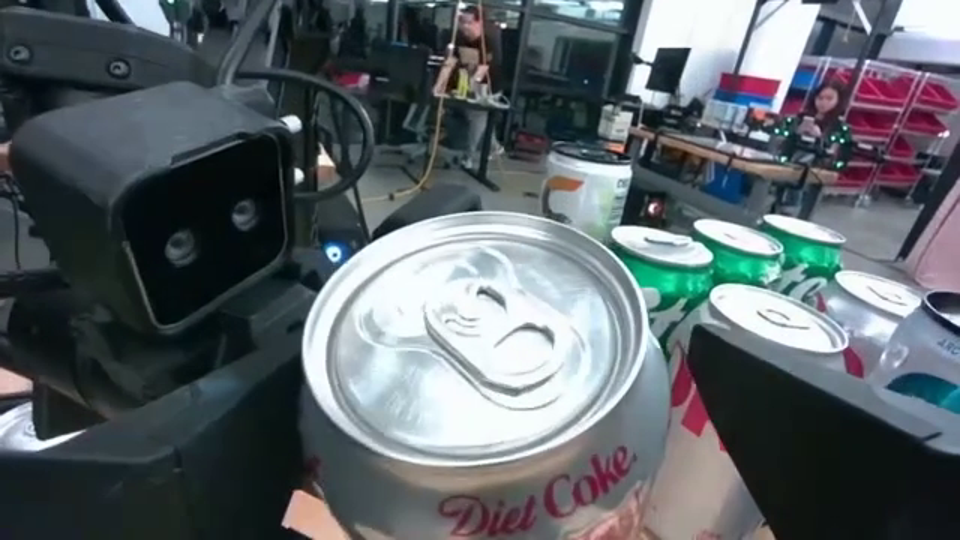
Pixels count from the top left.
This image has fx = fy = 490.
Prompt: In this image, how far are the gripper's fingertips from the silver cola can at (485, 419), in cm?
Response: 3.7

